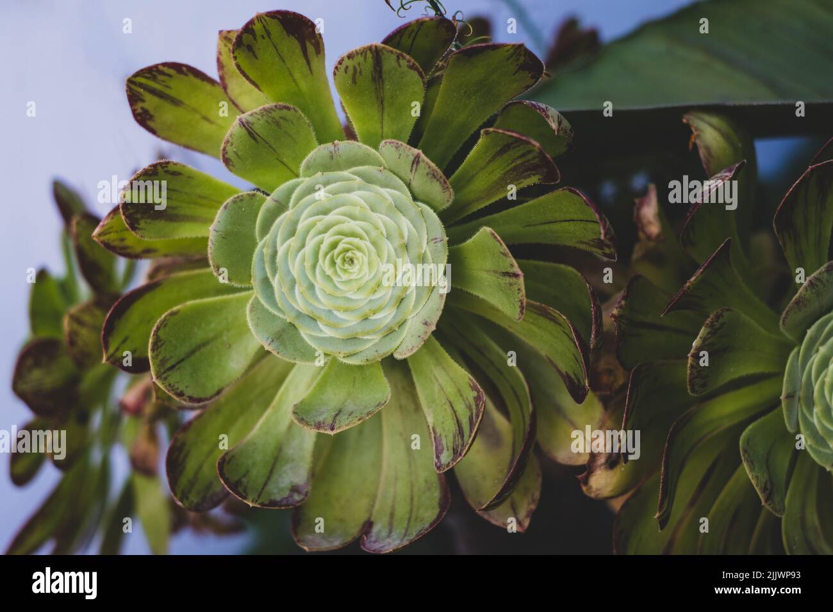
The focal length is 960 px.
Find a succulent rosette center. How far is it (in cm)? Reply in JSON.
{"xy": [347, 258], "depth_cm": 34.6}
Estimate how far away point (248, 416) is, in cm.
39.3
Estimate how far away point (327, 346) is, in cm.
35.7
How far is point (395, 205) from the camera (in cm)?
35.0
